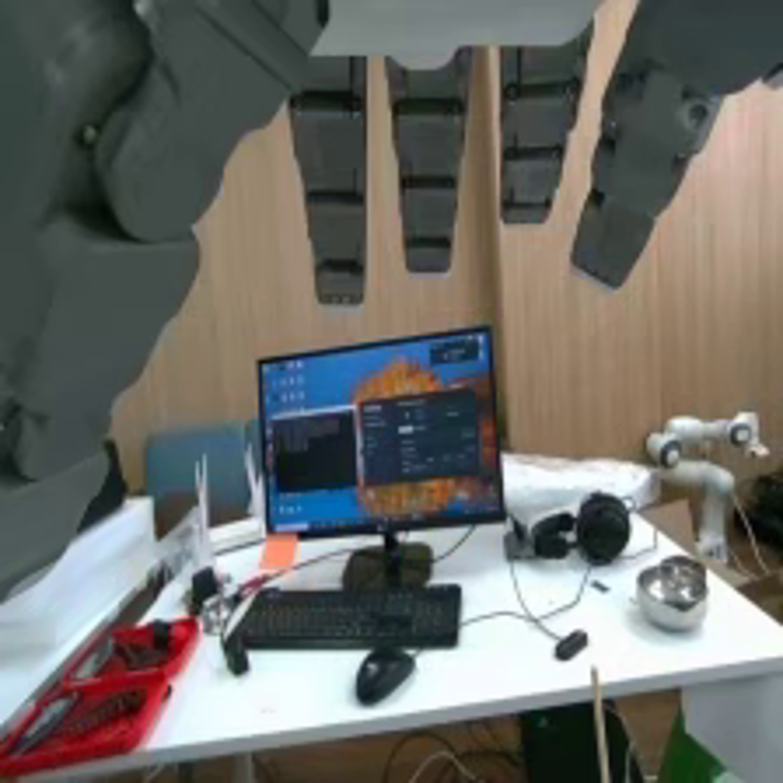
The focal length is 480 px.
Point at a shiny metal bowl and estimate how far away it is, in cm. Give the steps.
Location: (672, 595)
Opposite edges: (672, 557), (672, 630)
Span in the image = 630 - 557 = 73 px
True span: about 11.9 cm
Depth = focal length * true span / span in the image = 480 * 11.9 / 73 = 78.2 cm
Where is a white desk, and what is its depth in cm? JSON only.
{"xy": [522, 672], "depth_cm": 75.7}
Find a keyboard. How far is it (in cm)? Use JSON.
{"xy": [351, 616], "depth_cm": 93.0}
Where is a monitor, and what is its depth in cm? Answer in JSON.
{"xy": [379, 435], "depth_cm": 108.8}
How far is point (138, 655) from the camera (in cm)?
90.4
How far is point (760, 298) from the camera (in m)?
2.75
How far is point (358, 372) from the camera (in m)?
1.10
